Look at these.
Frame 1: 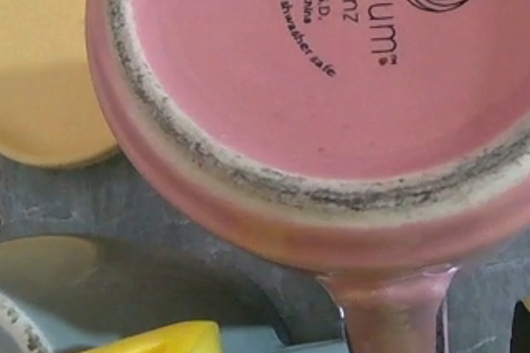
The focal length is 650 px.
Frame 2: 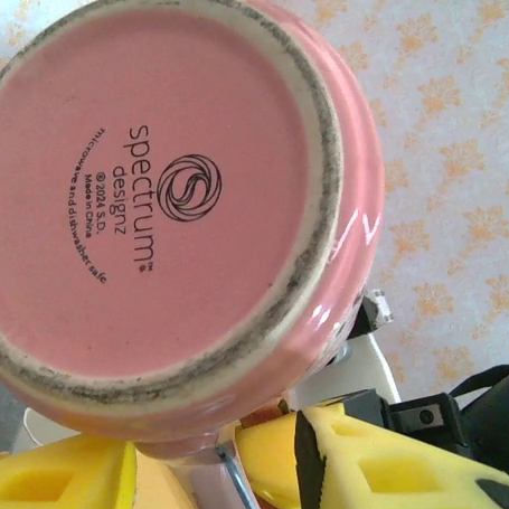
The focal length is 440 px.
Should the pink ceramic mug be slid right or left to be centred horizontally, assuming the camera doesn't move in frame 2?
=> right
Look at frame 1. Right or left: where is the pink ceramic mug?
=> right
